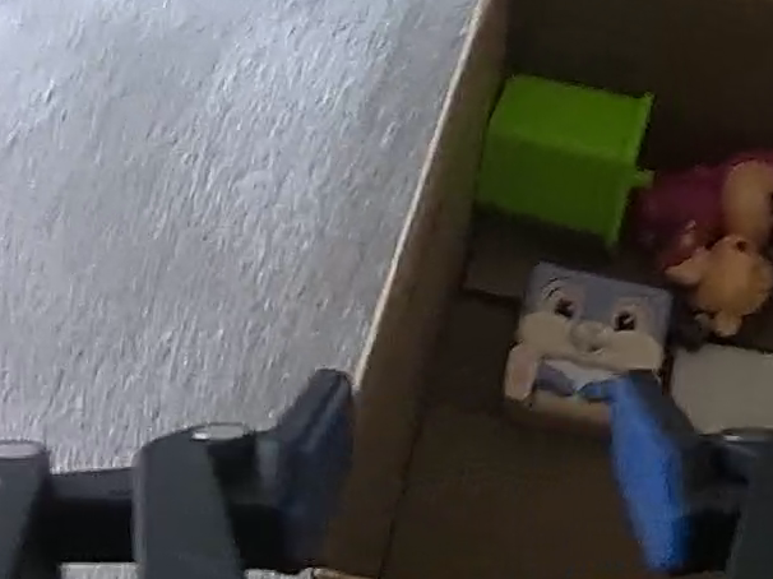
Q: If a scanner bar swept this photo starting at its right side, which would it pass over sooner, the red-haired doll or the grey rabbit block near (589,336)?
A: the red-haired doll
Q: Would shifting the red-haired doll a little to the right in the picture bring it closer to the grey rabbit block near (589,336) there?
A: no
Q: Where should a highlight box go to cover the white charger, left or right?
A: right
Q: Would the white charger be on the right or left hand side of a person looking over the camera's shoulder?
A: right
